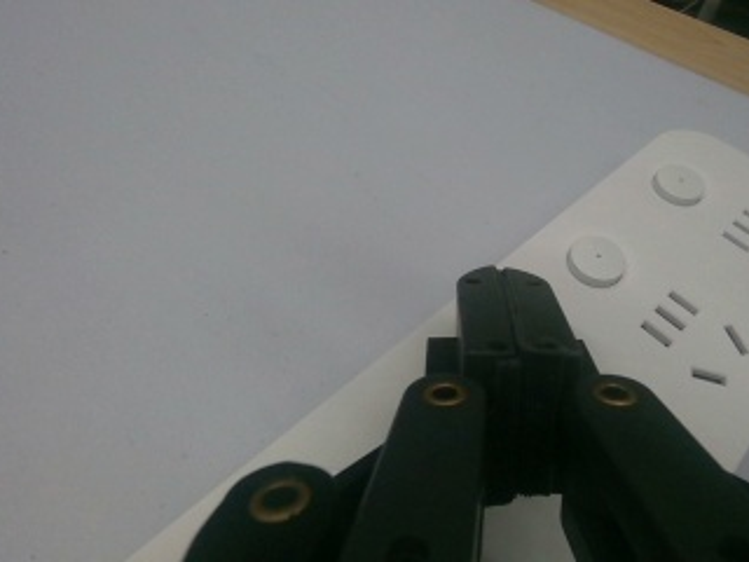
Input: If you ran np.fliplr on the photo, which side would the power strip located at (x=698, y=261) appear on, left or right?
Output: Left.
Input: Which half, bottom or top, does the power strip located at (x=698, y=261) occupy after the frame is given a three-quarter turn clockwise?
Output: Top.
Input: If the right half of the photo were blacked out, could you still see the round button located at (x=595, y=258)?
Output: No.
Input: Counting pixel columns from the left edge, does the round button located at (x=595, y=258) come after the middle column?
Output: Yes.
